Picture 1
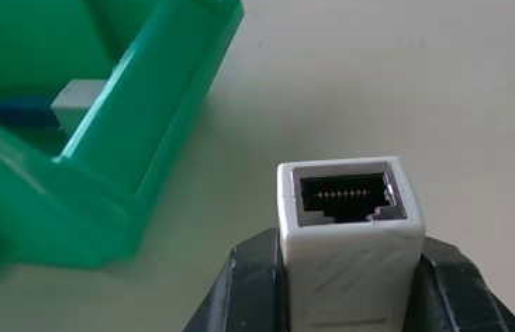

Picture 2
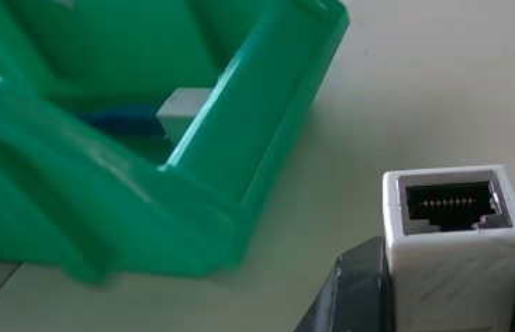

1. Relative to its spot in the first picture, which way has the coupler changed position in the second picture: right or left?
right
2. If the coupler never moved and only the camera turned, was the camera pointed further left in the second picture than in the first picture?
yes
